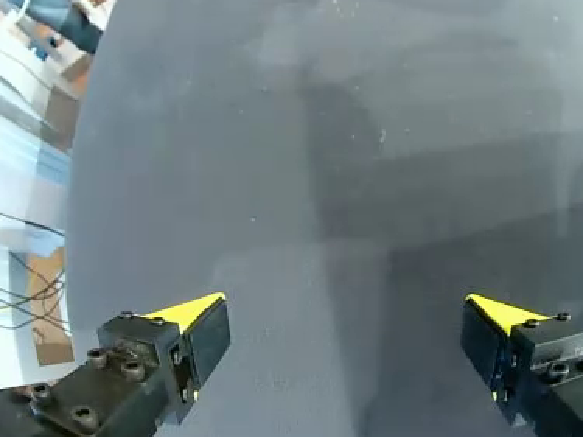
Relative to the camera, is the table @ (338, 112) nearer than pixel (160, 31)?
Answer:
yes
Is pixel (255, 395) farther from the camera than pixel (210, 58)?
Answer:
no
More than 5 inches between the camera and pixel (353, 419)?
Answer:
yes
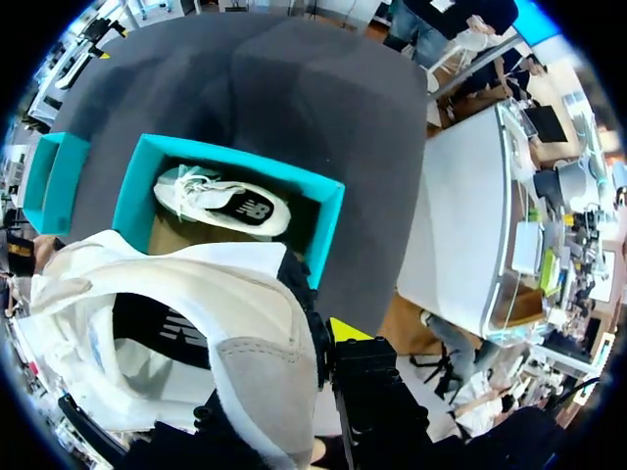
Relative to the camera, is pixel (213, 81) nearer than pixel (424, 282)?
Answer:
yes
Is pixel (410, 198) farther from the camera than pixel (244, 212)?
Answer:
yes
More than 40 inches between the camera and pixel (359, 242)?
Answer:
no
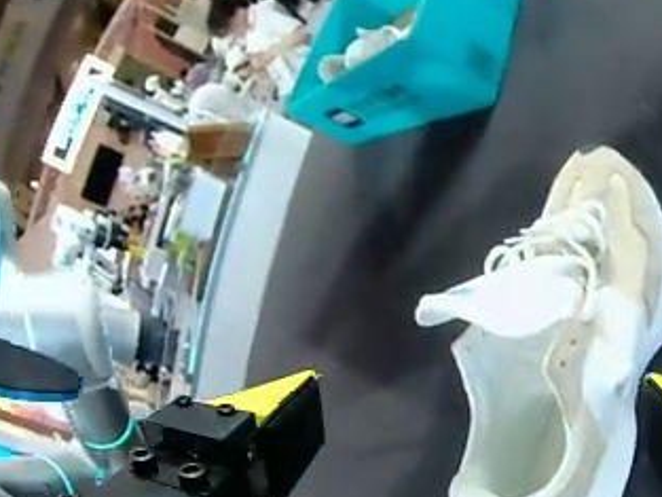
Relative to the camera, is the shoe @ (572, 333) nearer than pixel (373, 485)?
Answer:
yes
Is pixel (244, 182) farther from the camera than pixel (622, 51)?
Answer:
yes
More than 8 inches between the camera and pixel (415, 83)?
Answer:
yes
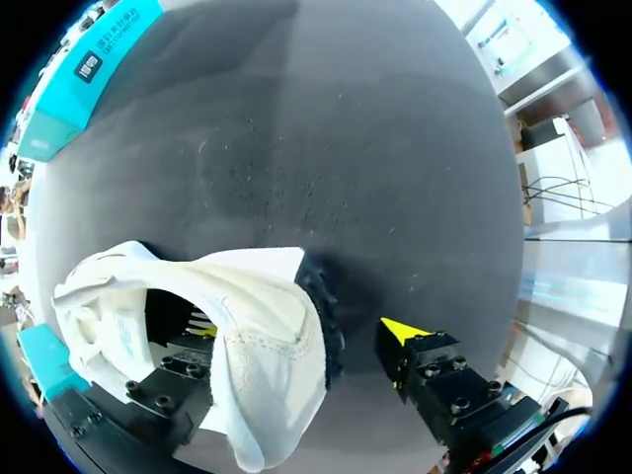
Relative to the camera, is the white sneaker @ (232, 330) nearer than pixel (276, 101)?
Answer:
yes
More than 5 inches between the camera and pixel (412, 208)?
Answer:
yes
